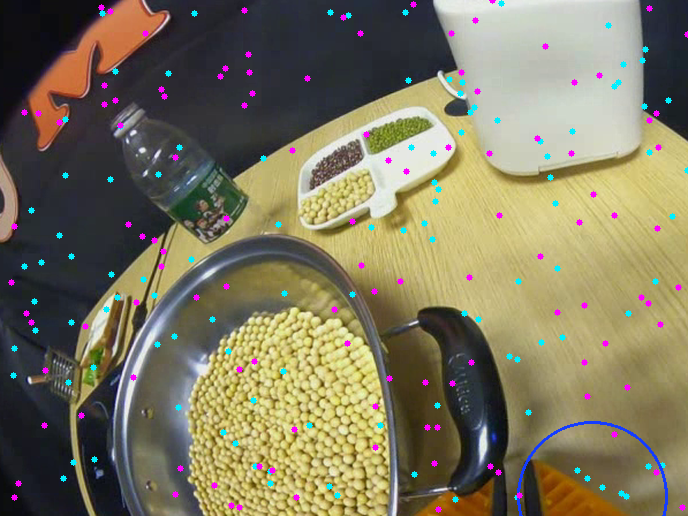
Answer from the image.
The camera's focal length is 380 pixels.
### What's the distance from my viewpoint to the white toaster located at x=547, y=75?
Approx. 154 mm.

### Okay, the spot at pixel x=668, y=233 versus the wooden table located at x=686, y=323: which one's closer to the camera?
The wooden table located at x=686, y=323.

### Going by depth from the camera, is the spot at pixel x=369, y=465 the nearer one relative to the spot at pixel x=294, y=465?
Yes.

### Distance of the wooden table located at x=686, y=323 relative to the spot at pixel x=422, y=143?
Approx. 225 mm.

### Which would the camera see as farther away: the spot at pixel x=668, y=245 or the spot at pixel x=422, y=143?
The spot at pixel x=422, y=143.

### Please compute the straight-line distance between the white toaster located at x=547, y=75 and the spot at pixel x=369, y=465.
Approx. 233 mm.

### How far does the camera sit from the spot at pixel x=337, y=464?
Approx. 163 mm.

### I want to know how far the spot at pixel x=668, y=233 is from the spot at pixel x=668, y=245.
Approx. 10 mm.

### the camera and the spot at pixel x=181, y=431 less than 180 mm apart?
No.

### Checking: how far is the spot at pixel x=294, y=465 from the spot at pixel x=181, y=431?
Approx. 127 mm.

